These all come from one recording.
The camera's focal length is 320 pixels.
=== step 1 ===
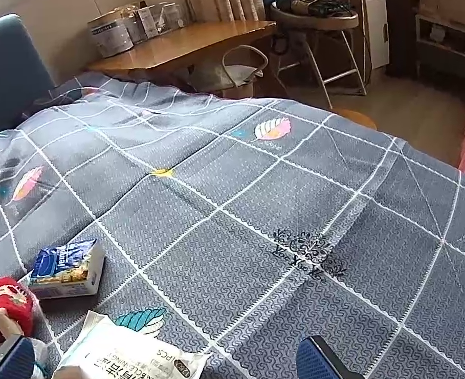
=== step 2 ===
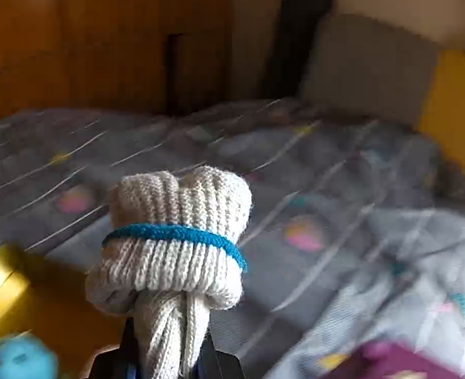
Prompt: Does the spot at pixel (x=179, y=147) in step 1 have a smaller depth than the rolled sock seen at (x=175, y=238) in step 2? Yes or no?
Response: no

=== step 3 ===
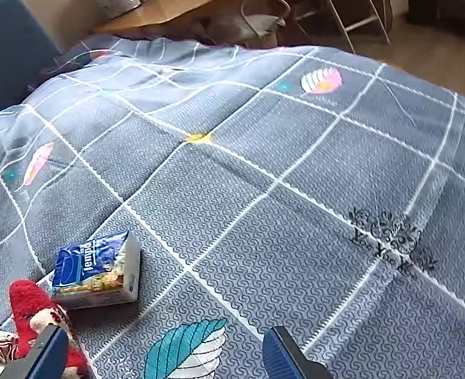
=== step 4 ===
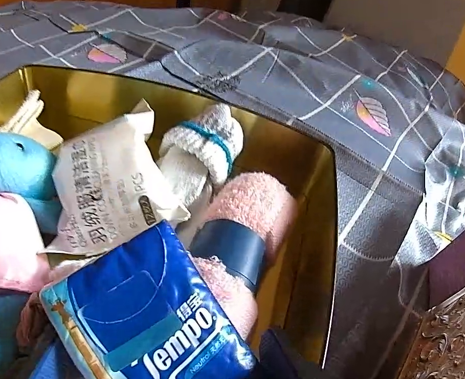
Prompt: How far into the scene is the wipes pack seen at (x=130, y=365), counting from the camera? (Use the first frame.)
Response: approx. 171 millimetres

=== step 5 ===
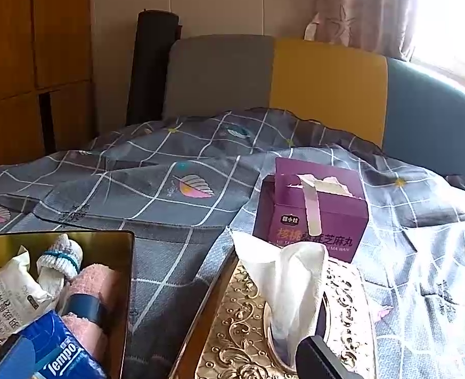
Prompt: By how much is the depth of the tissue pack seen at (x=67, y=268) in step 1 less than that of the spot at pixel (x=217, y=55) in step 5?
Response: 782 millimetres

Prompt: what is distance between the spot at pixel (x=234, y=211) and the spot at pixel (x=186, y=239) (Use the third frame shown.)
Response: approx. 46 millimetres

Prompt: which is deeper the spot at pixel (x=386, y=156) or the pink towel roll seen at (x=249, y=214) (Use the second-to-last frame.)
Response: the spot at pixel (x=386, y=156)

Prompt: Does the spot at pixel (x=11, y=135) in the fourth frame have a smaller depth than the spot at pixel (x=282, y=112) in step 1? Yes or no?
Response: yes

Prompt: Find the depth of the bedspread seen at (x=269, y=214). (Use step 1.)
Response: approx. 318 millimetres

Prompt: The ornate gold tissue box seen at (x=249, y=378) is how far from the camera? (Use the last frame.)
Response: approx. 135 millimetres

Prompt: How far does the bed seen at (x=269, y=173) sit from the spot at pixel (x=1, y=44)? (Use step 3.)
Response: approx. 791 millimetres

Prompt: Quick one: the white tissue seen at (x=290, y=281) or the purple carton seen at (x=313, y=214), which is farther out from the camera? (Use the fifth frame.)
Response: the purple carton

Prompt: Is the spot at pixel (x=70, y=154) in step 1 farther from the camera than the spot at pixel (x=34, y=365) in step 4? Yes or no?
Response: yes

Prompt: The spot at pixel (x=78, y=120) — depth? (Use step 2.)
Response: approx. 724 millimetres

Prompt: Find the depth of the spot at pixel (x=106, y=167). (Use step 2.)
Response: approx. 558 millimetres

